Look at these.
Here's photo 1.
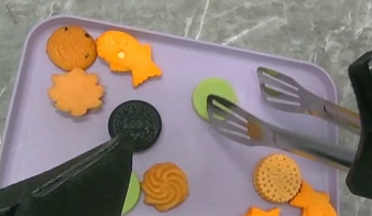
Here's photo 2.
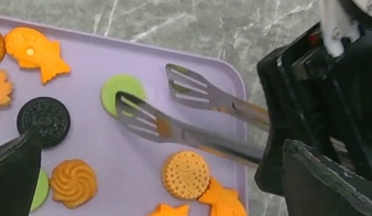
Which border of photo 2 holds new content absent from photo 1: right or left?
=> right
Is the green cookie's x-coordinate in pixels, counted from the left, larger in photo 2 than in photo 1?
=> no
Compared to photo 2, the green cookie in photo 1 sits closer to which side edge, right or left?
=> right
